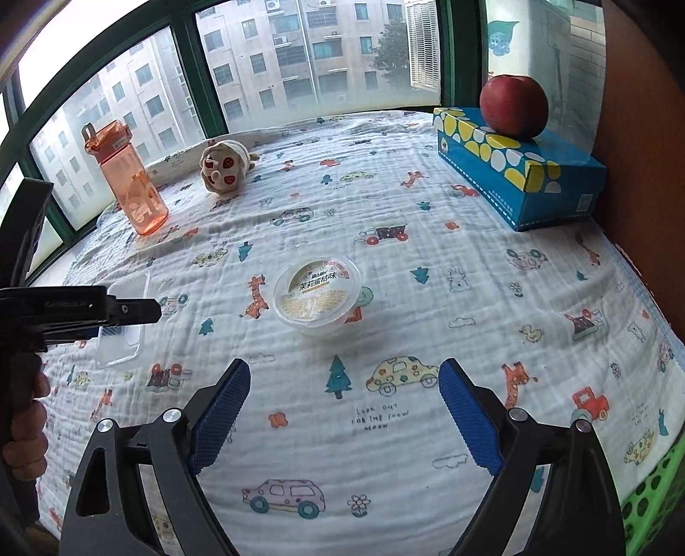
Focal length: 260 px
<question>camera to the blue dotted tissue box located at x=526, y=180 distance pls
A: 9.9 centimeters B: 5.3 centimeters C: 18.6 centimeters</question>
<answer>C: 18.6 centimeters</answer>
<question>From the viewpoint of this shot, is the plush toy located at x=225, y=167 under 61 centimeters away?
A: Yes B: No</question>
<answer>A: Yes</answer>
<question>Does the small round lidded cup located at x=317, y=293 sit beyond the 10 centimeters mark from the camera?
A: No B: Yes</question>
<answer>B: Yes</answer>
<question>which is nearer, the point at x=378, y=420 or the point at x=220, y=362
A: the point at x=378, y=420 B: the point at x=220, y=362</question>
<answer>A: the point at x=378, y=420</answer>
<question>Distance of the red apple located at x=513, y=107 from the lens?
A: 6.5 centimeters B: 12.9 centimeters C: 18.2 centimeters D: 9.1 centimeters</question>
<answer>C: 18.2 centimeters</answer>
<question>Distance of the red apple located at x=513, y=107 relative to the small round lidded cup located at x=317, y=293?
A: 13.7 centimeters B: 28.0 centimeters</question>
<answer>B: 28.0 centimeters</answer>
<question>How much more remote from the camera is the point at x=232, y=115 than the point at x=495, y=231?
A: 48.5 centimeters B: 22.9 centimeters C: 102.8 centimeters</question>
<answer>B: 22.9 centimeters</answer>
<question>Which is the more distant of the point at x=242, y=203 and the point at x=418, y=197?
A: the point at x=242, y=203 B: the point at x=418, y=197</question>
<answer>A: the point at x=242, y=203</answer>
